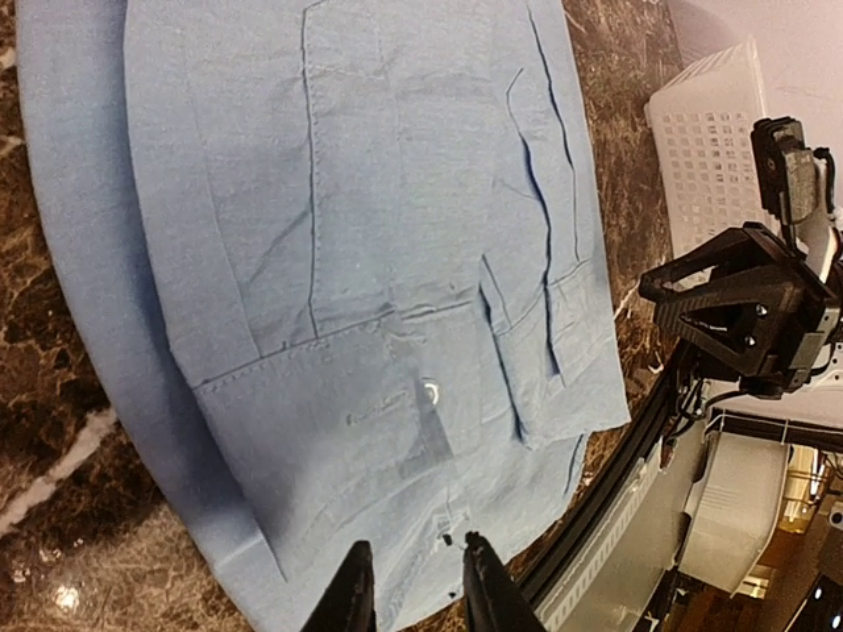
Prompt: Current distance from fingertips to the blue cloth at column 320, row 216? Roughly is fine.
Response: 4 in

